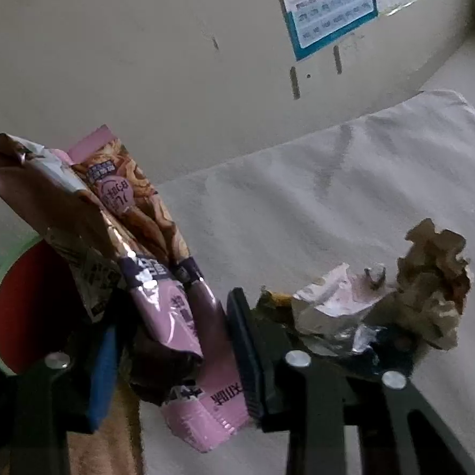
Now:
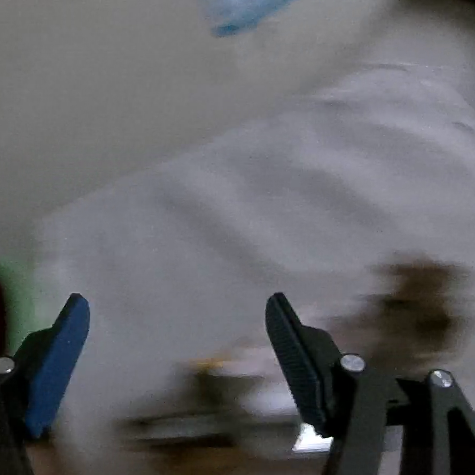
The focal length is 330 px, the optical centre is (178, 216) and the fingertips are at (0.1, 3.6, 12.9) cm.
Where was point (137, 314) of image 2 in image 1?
[214, 270]
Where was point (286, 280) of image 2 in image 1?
[335, 249]
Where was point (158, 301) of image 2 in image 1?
[231, 260]
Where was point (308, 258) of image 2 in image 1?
[355, 235]
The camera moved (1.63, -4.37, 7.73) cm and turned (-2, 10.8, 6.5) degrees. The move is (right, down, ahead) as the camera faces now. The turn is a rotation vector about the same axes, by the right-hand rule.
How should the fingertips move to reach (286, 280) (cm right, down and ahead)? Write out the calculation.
In image 1: (335, 249)
Lens distortion: noticeable, but triangulation still works here
Without the rotation = (335, 249) rotated by (2, -10.8, -6.5) degrees = (266, 222)
Shift in y = 222 − 280 = -58 px
Pixels from centre = 222 − 216 = 6 px
Depth = (focal length × move down − pixels from centre × move ahead) ÷ shift = (330 × (-4.37) − 6 × 7.73) ÷ (-58) = (-1442.1 − 46.38) ÷ (-58) = -1488.48 ÷ (-58) = 25.7 cm
Right of the camera ≈ 8.9 cm
Down from the camera ≈ 5.3 cm
From the fingertips = (right, down, depth) − fingertips = (8.9, 5.3, 25.7) − (0.1, 3.6, 12.9) = (8.8, 1.7, 12.8) cm
Between the fingers? no
